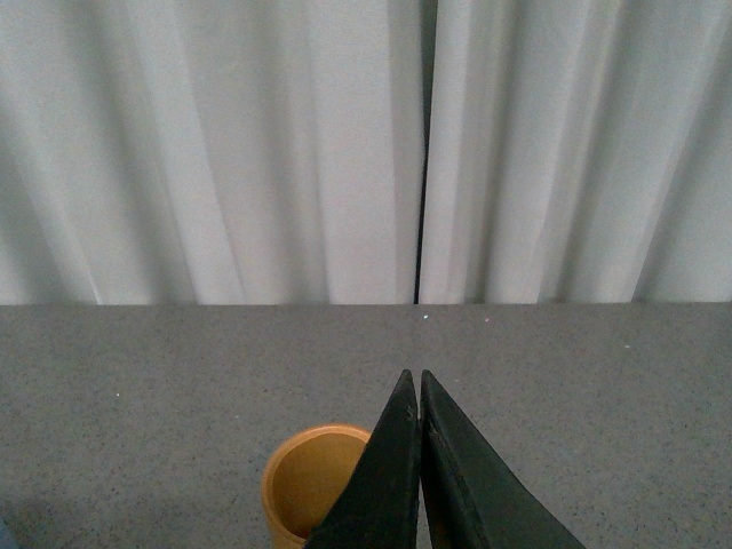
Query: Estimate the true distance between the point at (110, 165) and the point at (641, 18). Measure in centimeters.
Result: 64.3 centimeters.
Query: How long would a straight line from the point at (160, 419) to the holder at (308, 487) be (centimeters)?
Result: 25.1 centimeters.
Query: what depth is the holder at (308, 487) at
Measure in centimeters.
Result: 29.6 centimeters.
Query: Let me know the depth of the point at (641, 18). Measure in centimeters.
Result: 49.4 centimeters.
